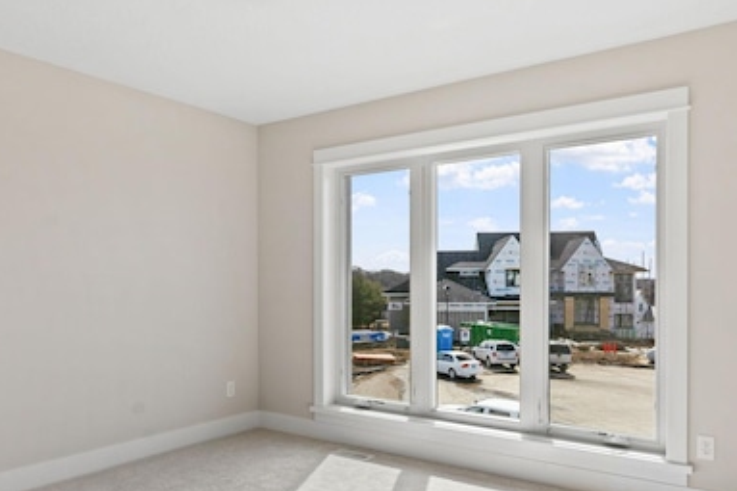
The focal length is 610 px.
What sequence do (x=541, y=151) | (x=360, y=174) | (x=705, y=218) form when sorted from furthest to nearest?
(x=360, y=174), (x=541, y=151), (x=705, y=218)

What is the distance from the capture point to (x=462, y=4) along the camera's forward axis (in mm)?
3063

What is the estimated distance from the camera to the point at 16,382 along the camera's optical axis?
3452 mm

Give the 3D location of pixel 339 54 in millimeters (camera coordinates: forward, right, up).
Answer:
(3668, -178, 1112)

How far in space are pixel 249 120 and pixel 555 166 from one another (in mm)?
2462

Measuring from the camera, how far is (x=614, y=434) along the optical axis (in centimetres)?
369

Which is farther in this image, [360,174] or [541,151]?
[360,174]

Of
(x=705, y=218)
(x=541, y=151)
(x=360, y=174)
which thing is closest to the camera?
(x=705, y=218)

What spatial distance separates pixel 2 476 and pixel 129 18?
264cm

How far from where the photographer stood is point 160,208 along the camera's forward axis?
14.3ft

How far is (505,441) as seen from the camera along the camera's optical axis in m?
3.84

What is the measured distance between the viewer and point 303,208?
4.94 meters

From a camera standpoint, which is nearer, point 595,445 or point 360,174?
point 595,445

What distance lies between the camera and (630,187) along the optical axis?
3.73 metres

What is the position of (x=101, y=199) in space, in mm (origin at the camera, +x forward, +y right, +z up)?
(3960, -1770, 302)

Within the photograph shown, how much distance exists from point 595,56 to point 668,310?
1510 millimetres

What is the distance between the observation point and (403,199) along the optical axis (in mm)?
4642

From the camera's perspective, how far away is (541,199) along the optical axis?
3.99 meters

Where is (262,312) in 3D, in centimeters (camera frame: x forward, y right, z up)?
(513, -91, -58)

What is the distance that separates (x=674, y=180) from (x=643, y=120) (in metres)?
0.41

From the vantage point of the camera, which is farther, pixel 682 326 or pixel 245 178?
pixel 245 178

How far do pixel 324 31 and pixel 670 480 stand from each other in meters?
3.03

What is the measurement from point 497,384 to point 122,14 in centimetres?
316
